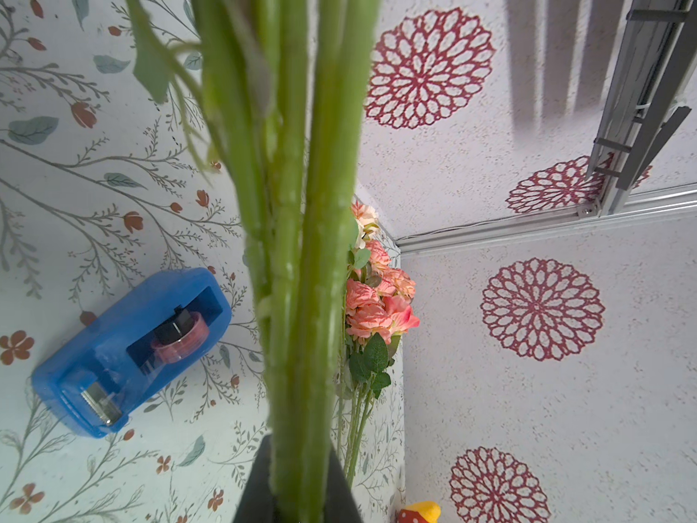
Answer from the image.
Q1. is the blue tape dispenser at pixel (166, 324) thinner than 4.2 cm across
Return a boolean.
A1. False

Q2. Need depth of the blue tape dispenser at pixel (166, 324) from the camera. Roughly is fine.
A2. 20 cm

